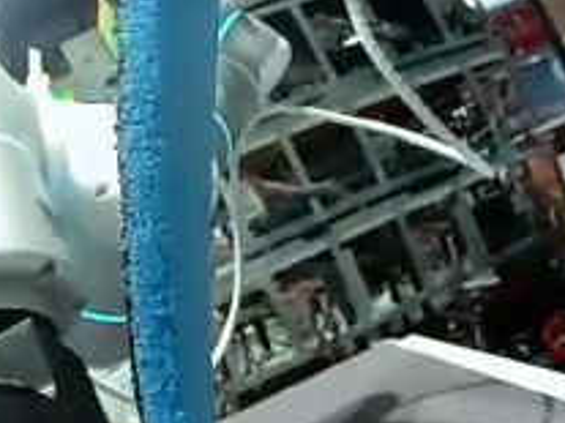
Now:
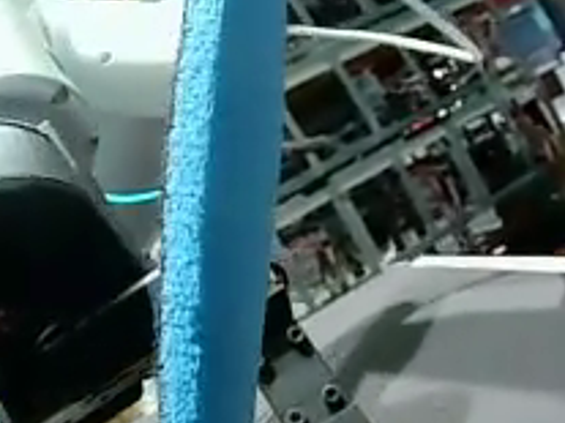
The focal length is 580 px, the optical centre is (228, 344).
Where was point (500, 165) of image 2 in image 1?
[503, 224]
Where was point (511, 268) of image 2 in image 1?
[496, 376]
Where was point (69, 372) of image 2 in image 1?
out of view
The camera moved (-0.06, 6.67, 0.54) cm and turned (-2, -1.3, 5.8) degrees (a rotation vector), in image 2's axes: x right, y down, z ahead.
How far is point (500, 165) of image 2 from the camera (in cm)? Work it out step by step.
In image 1: (503, 224)
Lens distortion: too large to triangulate
Estimated depth ≈ 233.8 cm
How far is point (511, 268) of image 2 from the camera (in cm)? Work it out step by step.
In image 1: (496, 376)
Lens distortion: too large to triangulate
Estimated depth ≈ 58.3 cm
